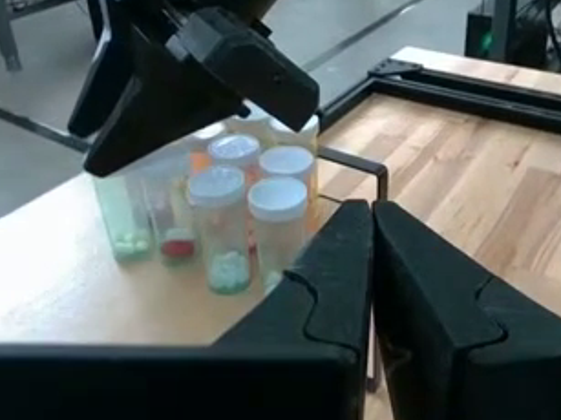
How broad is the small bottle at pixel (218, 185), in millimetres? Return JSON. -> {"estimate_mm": 25}
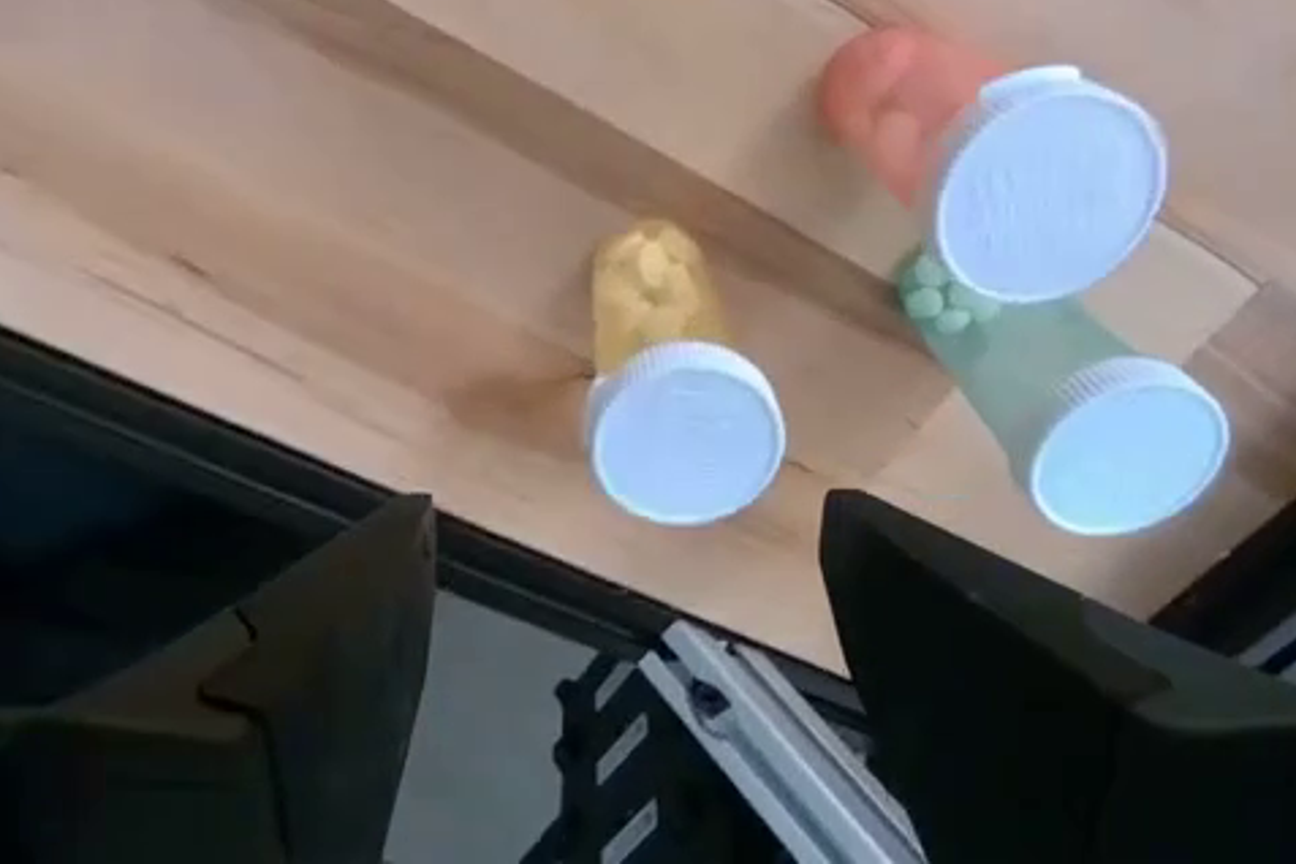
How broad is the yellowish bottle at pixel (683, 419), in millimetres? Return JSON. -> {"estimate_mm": 21}
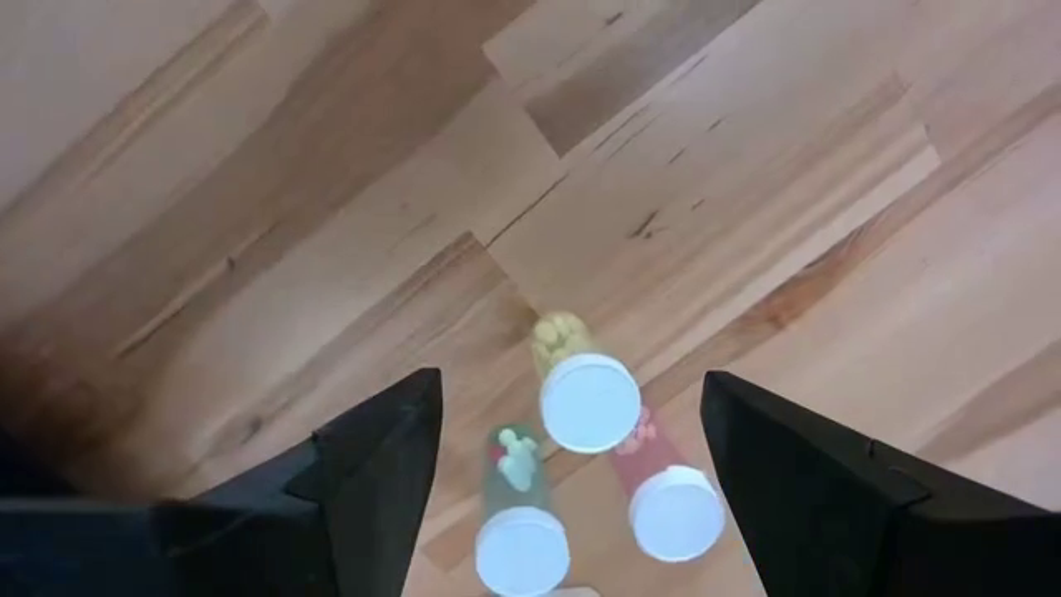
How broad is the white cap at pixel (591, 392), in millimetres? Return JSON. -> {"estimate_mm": 27}
